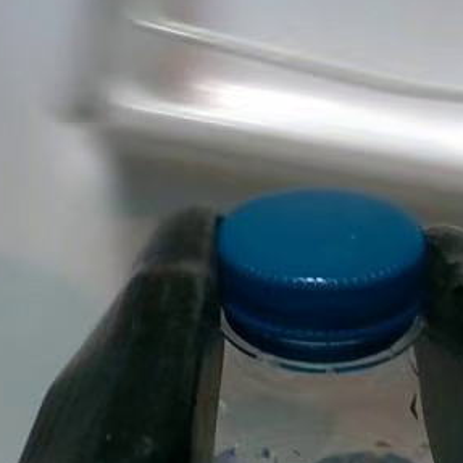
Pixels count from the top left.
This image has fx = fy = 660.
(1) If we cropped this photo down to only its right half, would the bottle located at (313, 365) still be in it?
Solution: yes
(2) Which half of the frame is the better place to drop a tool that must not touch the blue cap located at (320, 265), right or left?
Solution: left
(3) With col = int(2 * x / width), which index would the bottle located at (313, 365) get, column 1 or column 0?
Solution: column 1
